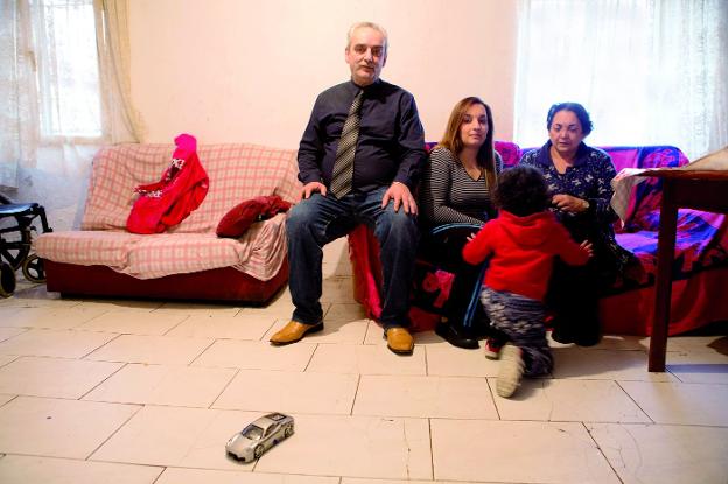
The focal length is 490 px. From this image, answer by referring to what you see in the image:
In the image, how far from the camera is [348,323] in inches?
89.0

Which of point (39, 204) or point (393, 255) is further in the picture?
point (39, 204)

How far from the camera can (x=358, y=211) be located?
6.99ft

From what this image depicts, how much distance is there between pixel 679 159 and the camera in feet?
8.06

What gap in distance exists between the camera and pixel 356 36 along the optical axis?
207cm

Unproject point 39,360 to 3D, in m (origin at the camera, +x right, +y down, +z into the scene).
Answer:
(-1.24, 0.45, 1.86)

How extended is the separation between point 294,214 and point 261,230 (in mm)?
453

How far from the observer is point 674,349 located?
6.37 ft

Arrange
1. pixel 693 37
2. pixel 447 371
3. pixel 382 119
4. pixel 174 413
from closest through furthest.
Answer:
pixel 174 413
pixel 447 371
pixel 382 119
pixel 693 37

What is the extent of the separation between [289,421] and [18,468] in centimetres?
68

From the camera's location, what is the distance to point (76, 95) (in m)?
3.06

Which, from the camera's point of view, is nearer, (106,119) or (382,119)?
(382,119)

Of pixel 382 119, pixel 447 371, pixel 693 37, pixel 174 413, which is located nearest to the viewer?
pixel 174 413

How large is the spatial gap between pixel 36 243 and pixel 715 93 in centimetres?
378

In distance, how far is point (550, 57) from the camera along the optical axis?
2799mm

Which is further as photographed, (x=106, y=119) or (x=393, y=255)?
(x=106, y=119)

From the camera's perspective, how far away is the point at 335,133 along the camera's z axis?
221cm

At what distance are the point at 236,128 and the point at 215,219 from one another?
65 centimetres

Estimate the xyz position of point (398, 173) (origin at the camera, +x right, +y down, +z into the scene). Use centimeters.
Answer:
(15, -30, 211)

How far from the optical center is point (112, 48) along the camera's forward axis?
2.97 metres

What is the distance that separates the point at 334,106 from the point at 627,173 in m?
1.23

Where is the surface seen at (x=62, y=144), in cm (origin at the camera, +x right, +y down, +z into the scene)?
(-193, -63, 312)

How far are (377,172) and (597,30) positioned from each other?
1.64 meters
